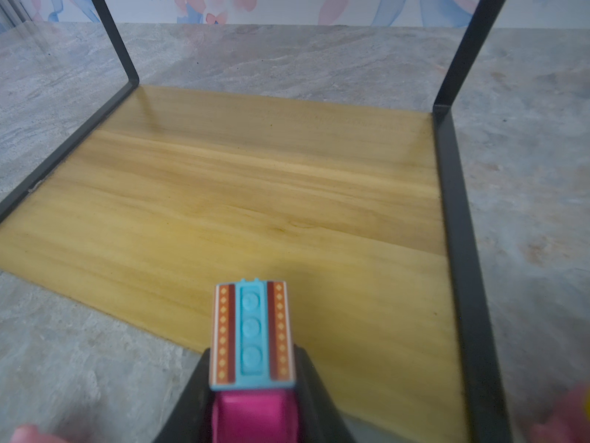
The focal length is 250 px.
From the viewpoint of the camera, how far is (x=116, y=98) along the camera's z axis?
0.715 feet

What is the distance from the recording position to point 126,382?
107mm

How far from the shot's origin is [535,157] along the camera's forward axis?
0.658 feet

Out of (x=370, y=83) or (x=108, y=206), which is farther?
(x=370, y=83)

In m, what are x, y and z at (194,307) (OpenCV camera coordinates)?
(-0.051, 0.040, 0.118)

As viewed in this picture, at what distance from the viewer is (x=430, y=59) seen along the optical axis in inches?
11.05

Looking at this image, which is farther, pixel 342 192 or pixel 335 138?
pixel 335 138

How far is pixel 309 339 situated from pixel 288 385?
45 mm

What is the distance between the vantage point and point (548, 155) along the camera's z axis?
201 mm

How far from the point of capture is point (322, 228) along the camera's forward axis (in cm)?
14.6

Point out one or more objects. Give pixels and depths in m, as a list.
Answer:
- toy vehicle [251, 329]: 0.072 m
- shelf [264, 184]: 0.164 m

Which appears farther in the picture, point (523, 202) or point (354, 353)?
point (523, 202)

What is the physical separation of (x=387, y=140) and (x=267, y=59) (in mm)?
183

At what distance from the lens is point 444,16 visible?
342 mm

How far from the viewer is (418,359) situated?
11.3 centimetres

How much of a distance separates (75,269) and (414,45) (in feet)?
1.22

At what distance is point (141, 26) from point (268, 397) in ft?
1.66

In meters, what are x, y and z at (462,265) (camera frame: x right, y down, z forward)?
(0.079, 0.020, 0.135)
